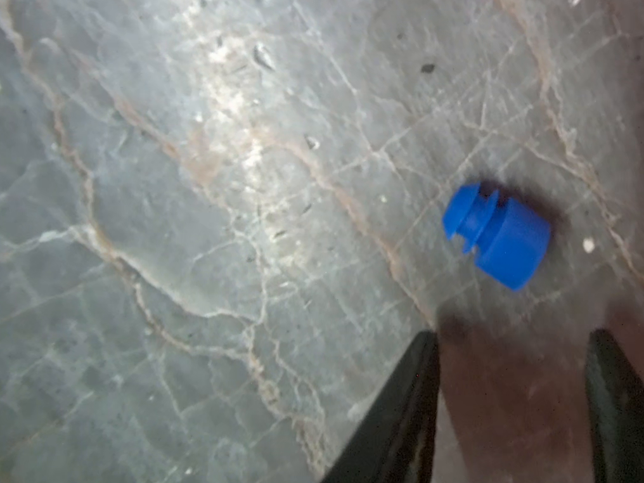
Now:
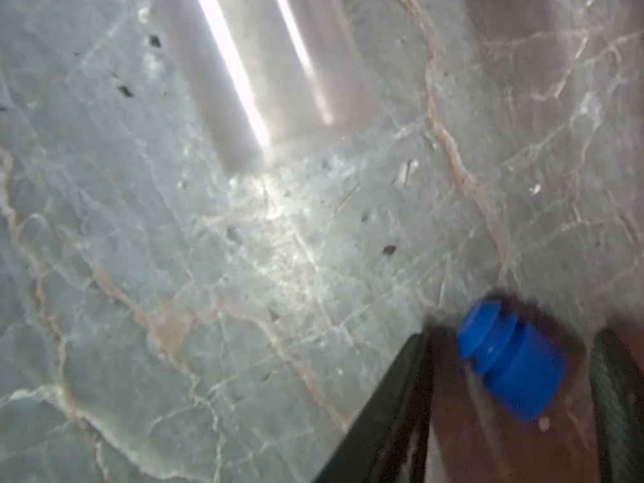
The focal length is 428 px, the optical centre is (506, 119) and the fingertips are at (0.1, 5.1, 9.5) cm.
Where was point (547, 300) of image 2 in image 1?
[588, 119]
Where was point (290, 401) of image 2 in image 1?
[334, 232]
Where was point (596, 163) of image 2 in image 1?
out of view
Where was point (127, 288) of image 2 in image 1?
[153, 118]
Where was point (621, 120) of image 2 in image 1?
out of view
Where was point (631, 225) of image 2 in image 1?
out of view
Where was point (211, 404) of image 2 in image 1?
[252, 238]
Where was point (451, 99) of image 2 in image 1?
out of view
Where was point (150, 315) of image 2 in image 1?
[180, 147]
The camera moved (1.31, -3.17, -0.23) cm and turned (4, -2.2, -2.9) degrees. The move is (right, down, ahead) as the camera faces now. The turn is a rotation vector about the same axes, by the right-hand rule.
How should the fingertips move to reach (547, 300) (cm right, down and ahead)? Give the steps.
Same point in image 1: (588, 119)
Lens distortion: small
With the camera's turn undone = (588, 119) rotated by (-4, 2.2, 2.9) degrees = (605, 154)
Parallax in y = 154 - 300 = -146 px
Pixels from centre = 154 - 119 = 35 px
Depth = (focal length * move down - pixels from centre * move ahead) / parallax = (428 * (-3.17) - 35 * (-0.23)) / (-146) = (-1356.76 - (-8.05)) / (-146) = -1348.71 / (-146) = 9.2 cm
Right of the camera ≈ 0.9 cm
Down from the camera ≈ 3.7 cm
From the fingertips = (right, down, depth) - fingertips = (0.9, 3.7, 9.2) - (0.1, 5.1, 9.5) = (0.8, -1.4, -0.3) cm
Is that point where the fingertips would close? maybe
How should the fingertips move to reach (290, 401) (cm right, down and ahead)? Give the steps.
Same point in image 1: (334, 232)
Lens distortion: small
With the camera's turn undone = (334, 232) rotated by (-4, 2.2, 2.9) degrees = (343, 254)
Parallax in y = 254 - 401 = -147 px
Pixels from centre = 254 - 119 = 135 px
Depth = (focal length * move down - pixels from centre * move ahead) / parallax = (428 * (-3.17) - 135 * (-0.23)) / (-147) = (-1356.76 - (-31.05)) / (-147) = -1325.71 / (-147) = 9.0 cm
Right of the camera ≈ -4.6 cm
Down from the camera ≈ 5.6 cm
From the fingertips = (right, down, depth) - fingertips = (-4.6, 5.6, 9.0) - (0.1, 5.1, 9.5) = (-4.7, 0.5, -0.5) cm
Is that point where the fingertips would close? maybe
